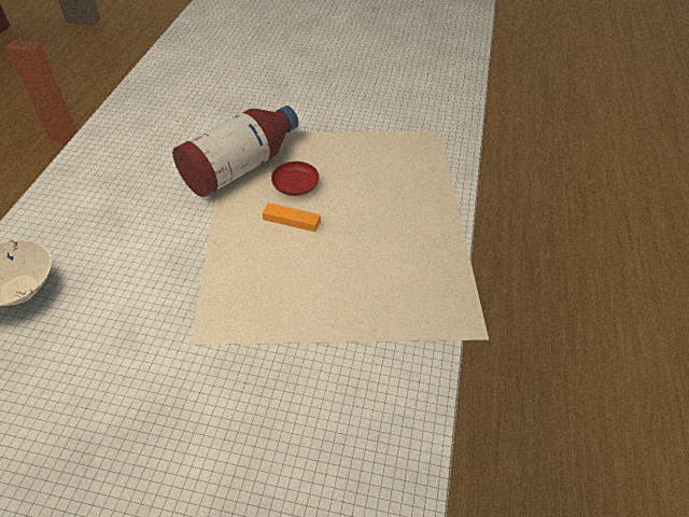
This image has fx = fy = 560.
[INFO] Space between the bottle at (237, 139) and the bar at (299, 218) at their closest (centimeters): 5.2 cm
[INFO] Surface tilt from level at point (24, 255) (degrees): 51°
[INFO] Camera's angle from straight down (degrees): 41°
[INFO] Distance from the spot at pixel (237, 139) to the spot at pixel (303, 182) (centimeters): 9.0 cm
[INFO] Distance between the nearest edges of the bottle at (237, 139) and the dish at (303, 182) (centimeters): 1.5 cm
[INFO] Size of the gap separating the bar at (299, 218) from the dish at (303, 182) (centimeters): 2.1 cm
